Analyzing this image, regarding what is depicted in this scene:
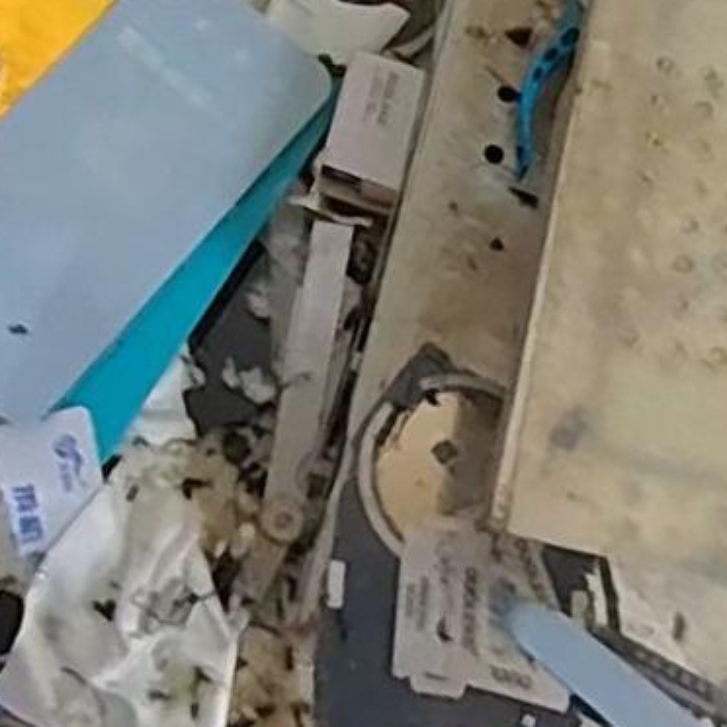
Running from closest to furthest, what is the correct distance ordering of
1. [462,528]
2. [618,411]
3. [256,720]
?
[618,411] < [462,528] < [256,720]

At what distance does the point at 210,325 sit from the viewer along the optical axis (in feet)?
1.347

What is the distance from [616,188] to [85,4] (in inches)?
8.16

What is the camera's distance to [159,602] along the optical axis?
0.369 meters

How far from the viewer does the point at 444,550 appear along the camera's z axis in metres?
0.314

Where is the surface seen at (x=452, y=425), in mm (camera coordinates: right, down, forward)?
(23, 16, 324)

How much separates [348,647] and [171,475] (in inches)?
4.00

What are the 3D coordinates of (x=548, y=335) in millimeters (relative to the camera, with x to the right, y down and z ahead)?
(41, -7, 276)

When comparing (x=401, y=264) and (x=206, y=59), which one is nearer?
(x=401, y=264)

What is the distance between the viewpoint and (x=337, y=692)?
11.98 inches

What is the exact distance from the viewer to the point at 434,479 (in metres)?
0.319

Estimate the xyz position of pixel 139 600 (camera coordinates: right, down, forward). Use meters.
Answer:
(-0.068, 0.072, 0.367)

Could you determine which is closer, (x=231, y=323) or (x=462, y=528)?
(x=462, y=528)

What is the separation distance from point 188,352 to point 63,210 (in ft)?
0.207

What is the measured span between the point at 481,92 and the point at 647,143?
0.242ft

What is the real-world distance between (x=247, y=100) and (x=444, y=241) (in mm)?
105

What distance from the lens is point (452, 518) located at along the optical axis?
1.040ft

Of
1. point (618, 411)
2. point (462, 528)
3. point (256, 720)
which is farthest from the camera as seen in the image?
point (256, 720)

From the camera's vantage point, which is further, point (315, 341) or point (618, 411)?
point (315, 341)

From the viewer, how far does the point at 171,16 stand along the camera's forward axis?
404 mm

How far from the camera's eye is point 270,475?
1.258ft

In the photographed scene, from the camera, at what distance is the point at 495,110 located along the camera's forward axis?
0.349m

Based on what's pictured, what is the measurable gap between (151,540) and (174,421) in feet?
0.127
